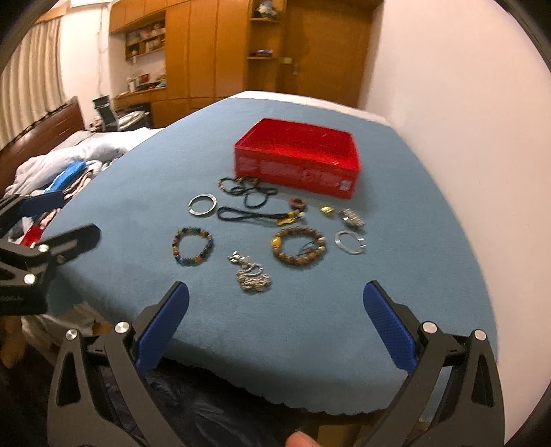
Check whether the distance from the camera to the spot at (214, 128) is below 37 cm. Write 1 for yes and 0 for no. 0
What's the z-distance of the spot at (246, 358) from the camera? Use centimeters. 18.8
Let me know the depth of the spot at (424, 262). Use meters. 0.296
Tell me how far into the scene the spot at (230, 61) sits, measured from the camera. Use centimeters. 175.0
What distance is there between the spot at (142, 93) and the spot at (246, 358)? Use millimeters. 3282
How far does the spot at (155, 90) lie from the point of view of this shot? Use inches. 80.5
